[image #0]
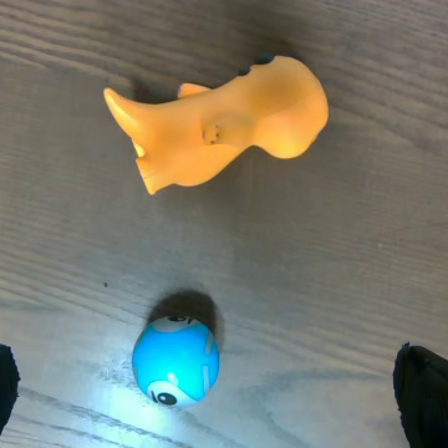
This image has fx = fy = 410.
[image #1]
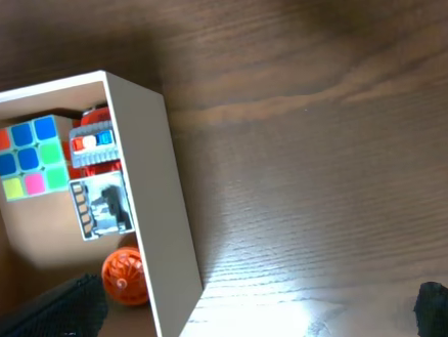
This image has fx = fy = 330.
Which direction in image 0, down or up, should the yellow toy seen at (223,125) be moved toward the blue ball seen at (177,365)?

down

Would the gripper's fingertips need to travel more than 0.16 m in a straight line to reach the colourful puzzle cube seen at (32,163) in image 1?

yes

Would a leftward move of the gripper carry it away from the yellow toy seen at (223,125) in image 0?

yes

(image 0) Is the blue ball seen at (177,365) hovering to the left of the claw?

yes

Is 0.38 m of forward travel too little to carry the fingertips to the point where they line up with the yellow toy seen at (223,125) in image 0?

no

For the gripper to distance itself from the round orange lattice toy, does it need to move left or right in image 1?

right

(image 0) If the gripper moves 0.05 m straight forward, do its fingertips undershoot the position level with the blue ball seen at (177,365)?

yes

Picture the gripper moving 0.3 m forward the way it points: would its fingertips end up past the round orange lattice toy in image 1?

yes

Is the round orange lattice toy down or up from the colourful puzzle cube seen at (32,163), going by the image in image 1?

down

